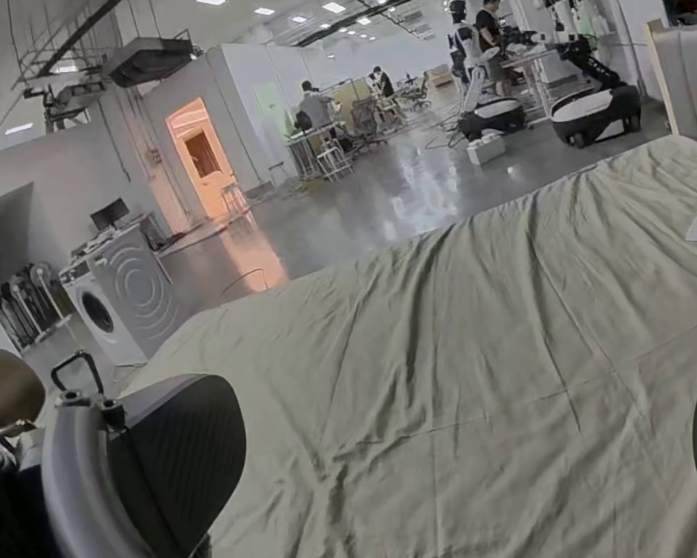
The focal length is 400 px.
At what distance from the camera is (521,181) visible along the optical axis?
2558 millimetres

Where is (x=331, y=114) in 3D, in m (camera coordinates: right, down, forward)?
(-0.369, -2.660, 6.297)

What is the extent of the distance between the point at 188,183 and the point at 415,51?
5102mm

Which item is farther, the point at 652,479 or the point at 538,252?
the point at 538,252

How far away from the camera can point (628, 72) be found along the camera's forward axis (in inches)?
106.43

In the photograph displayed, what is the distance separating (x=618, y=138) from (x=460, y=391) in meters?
2.690

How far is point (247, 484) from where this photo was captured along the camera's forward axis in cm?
66.8

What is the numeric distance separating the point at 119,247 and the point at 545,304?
286.0 centimetres

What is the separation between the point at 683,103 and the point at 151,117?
8569mm

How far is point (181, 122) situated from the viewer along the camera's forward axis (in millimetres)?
7253

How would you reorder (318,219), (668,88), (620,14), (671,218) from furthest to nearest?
(318,219)
(620,14)
(668,88)
(671,218)

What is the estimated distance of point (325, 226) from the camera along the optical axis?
4009mm

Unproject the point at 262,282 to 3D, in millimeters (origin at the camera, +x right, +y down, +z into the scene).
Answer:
(-722, 45, 3403)

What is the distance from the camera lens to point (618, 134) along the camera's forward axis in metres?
2.297

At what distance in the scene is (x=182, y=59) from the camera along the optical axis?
6.581 meters

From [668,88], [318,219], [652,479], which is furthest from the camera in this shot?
[318,219]

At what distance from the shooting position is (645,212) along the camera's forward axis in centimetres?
71.2

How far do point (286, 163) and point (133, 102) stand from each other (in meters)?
3.505

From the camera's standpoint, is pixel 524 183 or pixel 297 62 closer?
pixel 524 183

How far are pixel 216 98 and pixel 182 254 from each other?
2.968 metres

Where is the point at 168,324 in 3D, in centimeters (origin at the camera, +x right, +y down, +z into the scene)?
(-138.1, 39.4, 296.6)

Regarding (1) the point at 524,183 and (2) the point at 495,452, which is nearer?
(2) the point at 495,452

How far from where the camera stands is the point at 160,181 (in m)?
7.485
